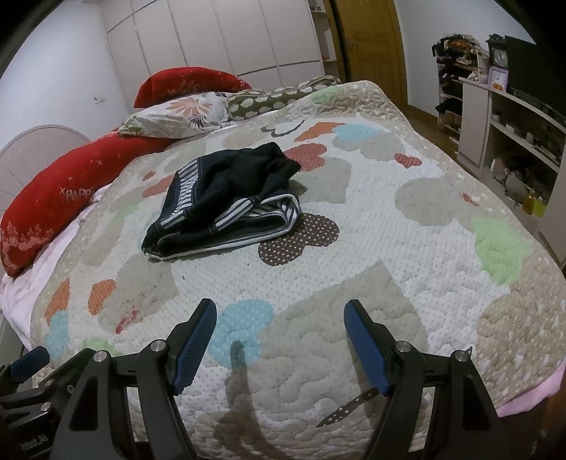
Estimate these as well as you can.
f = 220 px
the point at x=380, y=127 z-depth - 0.35 metres
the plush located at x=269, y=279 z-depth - No plush in this image
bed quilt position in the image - x=406, y=247
